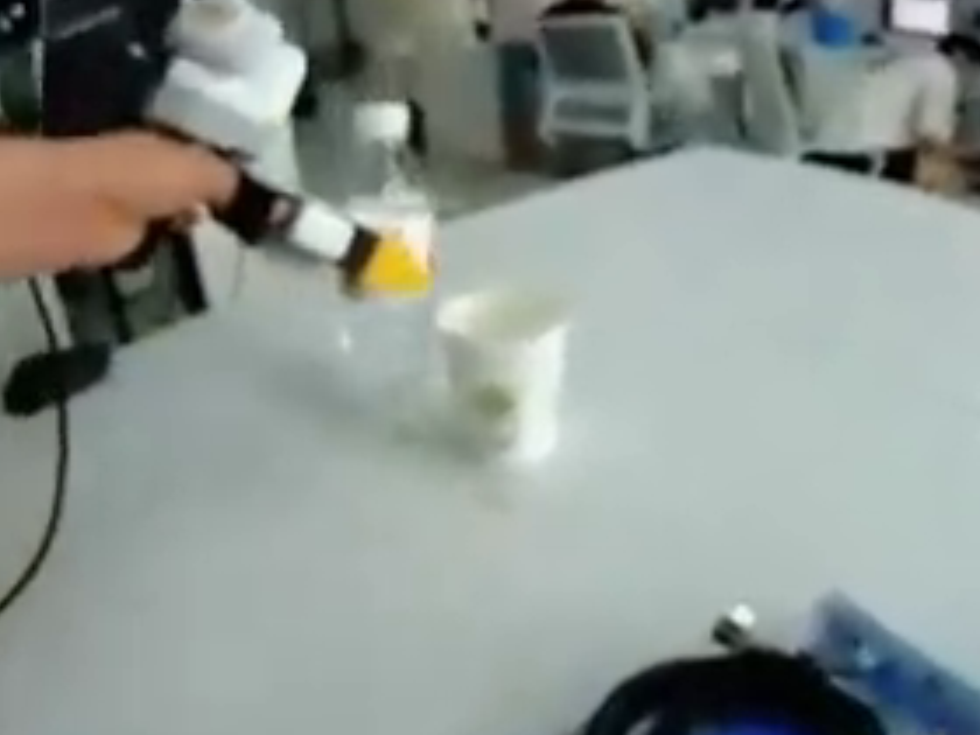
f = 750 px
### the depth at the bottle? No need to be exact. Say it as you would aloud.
Forty-three centimetres

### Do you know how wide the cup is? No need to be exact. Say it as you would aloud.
Six centimetres

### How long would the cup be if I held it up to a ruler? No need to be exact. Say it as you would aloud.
Ten centimetres

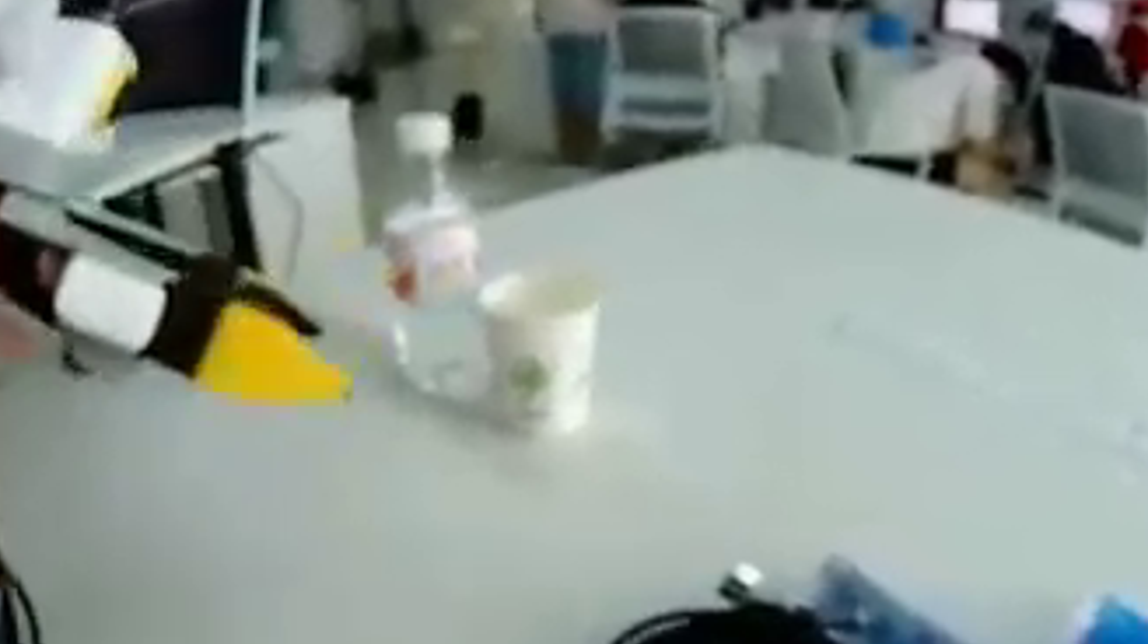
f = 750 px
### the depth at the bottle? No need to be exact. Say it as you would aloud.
Forty-four centimetres

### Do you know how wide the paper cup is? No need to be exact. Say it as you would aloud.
Six centimetres

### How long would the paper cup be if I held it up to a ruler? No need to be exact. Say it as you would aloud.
Ten centimetres

